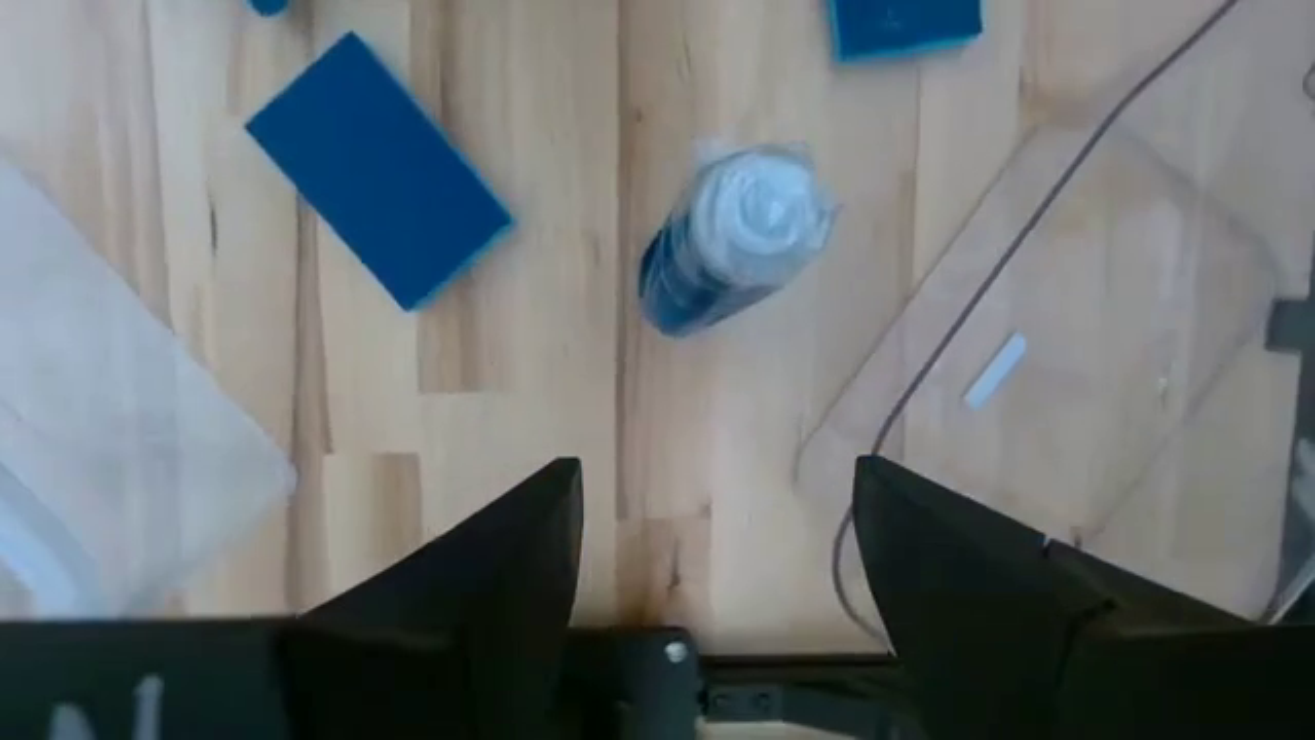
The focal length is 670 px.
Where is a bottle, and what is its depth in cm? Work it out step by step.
Location: (734, 239)
Opposite edges: (693, 177), (761, 299)
Span in pixels = sqrt((761 - 693)**2 + (299 - 177)**2) = 140 px
Real span ~ 3.3 cm
Depth = focal length * real span / span in pixels = 670 * 3.3 / 140 = 15.8 cm
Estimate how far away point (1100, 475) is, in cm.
32.6
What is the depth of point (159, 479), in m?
0.309
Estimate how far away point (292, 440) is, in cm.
31.0
